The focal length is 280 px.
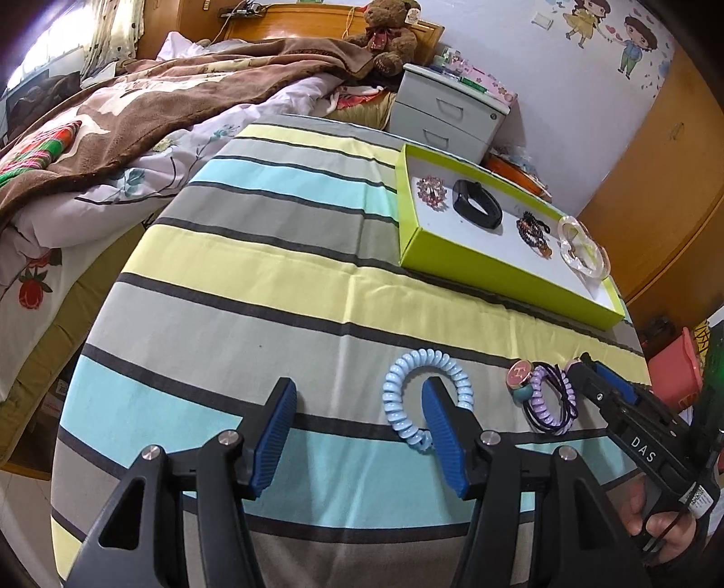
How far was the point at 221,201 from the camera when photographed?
0.179 meters

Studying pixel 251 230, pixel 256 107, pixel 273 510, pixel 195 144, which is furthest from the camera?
pixel 256 107

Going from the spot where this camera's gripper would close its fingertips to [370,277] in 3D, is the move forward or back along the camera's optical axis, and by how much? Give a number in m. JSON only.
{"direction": "forward", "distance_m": 0.042}

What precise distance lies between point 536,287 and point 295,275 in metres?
0.173

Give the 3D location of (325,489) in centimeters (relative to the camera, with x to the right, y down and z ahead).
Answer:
(-1.4, 7.7, 10.2)

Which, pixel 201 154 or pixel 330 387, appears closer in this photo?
pixel 330 387

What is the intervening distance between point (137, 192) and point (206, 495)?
16.41 inches

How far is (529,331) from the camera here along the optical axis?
18.6 cm

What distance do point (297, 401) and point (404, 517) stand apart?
7.6cm

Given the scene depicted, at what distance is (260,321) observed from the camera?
138mm

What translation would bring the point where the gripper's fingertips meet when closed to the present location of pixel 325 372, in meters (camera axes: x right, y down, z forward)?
(-0.016, -0.005, 0.002)

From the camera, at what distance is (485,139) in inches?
30.23

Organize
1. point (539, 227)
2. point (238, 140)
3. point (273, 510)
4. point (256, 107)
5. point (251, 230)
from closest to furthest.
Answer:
point (273, 510) → point (251, 230) → point (238, 140) → point (539, 227) → point (256, 107)

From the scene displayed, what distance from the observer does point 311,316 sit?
14.7 cm

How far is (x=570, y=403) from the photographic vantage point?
0.150 metres

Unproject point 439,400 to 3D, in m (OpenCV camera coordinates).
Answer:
(0.032, 0.035, 0.102)

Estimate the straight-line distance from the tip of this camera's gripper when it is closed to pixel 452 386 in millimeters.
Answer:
55

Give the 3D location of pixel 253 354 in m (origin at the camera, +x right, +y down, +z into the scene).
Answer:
(-0.051, 0.021, 0.128)

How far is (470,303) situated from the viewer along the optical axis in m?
0.183

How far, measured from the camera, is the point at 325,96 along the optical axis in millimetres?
641

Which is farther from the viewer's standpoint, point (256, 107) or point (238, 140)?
point (256, 107)

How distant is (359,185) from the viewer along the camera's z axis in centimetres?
22.8

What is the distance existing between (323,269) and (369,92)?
0.991 meters

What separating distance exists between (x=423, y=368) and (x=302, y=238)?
0.364 ft

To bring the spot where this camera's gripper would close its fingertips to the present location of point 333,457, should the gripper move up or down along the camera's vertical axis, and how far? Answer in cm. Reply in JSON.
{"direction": "down", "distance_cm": 3.0}

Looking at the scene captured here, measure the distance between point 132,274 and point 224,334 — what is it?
0.080 meters

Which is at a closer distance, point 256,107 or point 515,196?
point 515,196
